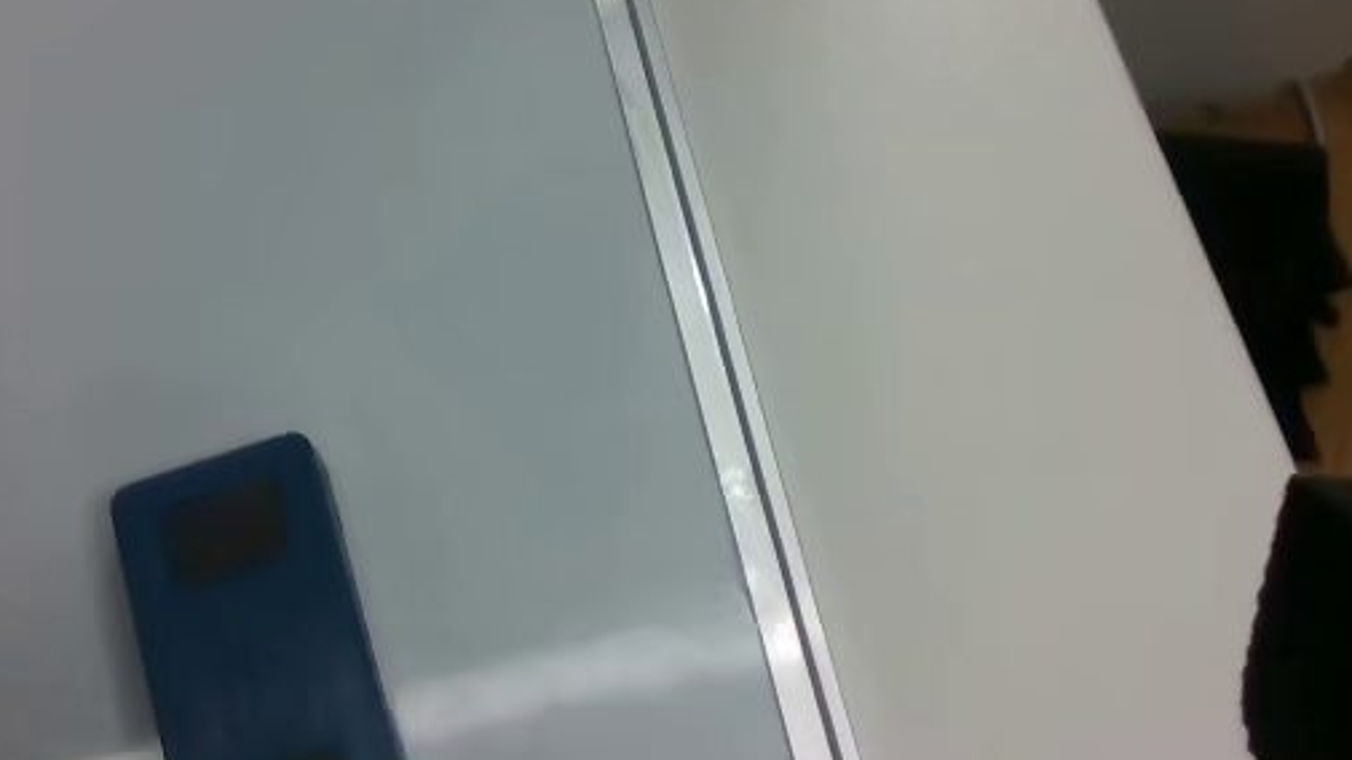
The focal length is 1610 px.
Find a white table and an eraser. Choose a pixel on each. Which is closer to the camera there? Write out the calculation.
White table: at (890, 78), depth ≈ 50.2 cm
Eraser: at (261, 651), depth ≈ 40.7 cm
Comparison: 40.7 < 50.2
Answer: eraser
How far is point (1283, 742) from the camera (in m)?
0.12
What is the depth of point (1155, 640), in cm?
42.7
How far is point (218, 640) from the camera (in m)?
0.41
